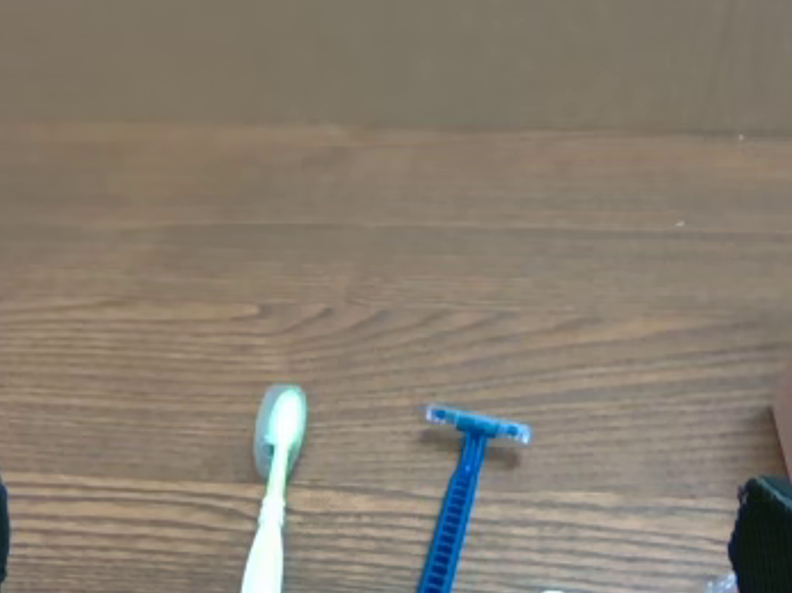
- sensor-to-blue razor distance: 30.9cm
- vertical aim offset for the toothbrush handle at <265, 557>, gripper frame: down by 14.0cm
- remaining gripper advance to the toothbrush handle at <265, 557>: 11.1cm
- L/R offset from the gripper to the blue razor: right by 4.2cm
